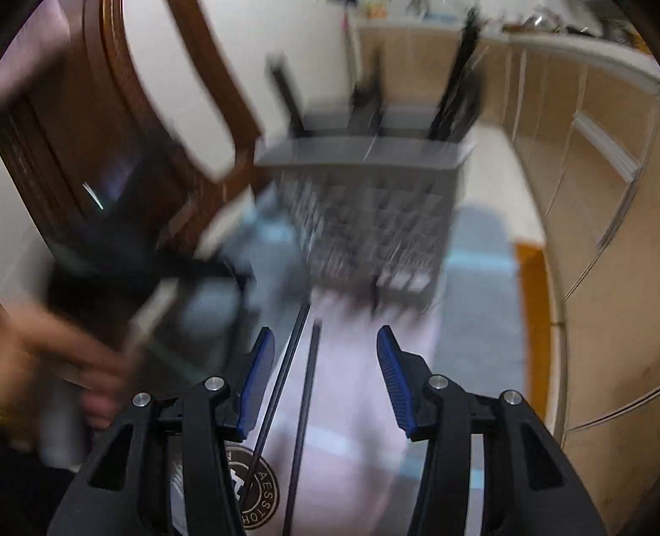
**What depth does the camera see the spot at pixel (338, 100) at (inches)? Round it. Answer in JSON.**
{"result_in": 56}

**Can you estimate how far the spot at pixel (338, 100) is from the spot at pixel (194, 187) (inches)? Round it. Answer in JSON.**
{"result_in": 60}

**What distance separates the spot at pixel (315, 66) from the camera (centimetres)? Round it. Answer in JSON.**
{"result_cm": 108}

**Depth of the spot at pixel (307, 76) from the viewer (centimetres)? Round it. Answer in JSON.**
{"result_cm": 106}

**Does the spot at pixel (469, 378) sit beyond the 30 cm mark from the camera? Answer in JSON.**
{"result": false}

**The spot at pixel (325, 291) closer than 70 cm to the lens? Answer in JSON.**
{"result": true}

